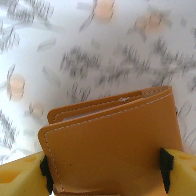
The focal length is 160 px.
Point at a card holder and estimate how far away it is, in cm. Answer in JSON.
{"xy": [112, 139], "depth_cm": 8.0}
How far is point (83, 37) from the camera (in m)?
0.092
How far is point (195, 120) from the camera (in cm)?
10.3
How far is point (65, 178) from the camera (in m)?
0.079
